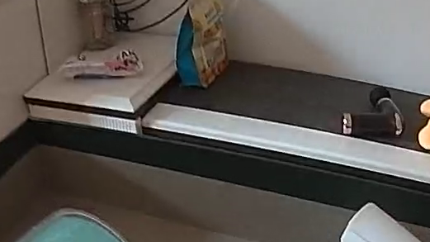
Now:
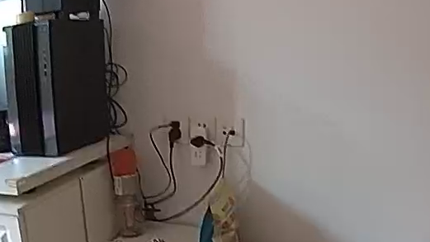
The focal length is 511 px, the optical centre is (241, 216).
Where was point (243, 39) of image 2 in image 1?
out of view
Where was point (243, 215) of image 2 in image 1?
[231, 24]
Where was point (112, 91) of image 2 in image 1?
out of view
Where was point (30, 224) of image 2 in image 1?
out of view
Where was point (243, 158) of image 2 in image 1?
out of view
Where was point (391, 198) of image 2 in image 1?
[411, 14]
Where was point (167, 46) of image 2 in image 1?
out of view
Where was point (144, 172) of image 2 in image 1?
out of view
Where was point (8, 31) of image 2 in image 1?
out of view
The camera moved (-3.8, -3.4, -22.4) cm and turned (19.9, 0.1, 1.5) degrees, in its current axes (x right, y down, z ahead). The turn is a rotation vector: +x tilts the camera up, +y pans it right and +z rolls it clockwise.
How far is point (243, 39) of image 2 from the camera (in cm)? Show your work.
Match in image 1: out of view, so can't triangulate
Depth ≈ 136.9 cm
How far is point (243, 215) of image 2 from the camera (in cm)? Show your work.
Match in image 1: (231, 24)
Lens distortion: too large to triangulate
Depth ≈ 152.7 cm
